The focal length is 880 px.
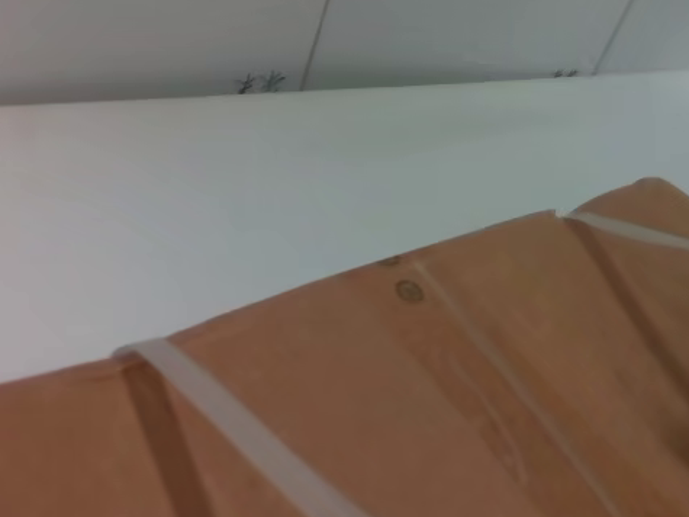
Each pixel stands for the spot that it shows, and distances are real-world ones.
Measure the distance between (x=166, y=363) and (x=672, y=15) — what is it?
800 mm

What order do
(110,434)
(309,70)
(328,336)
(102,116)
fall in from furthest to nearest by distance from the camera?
1. (309,70)
2. (102,116)
3. (328,336)
4. (110,434)

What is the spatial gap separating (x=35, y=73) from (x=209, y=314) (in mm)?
256

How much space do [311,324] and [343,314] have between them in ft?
0.077

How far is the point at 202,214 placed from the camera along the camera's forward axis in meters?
0.601

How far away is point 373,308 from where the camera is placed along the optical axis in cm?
53.8

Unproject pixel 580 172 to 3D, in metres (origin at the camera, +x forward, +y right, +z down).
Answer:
(0.803, 0.217, -0.079)

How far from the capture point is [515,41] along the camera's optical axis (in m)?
0.907

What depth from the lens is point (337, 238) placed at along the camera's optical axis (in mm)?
618

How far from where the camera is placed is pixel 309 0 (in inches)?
28.86

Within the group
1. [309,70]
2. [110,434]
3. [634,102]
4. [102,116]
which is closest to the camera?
[110,434]

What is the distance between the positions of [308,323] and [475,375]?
0.101 meters

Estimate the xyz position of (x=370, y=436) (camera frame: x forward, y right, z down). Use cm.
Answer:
(45.6, 1.3, 9.1)

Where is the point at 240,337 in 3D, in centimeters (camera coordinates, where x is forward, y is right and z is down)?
(49.1, -5.7, 4.4)

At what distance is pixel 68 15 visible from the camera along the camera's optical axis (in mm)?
631

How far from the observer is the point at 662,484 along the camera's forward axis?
0.484 m

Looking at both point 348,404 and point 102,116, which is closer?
point 348,404

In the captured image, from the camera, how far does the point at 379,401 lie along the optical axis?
47.7 cm

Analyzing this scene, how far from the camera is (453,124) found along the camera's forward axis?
818 mm

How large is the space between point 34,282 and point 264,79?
1.066 ft

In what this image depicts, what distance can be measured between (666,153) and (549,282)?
35.8 centimetres

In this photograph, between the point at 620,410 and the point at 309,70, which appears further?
the point at 309,70

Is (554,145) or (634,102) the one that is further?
(634,102)
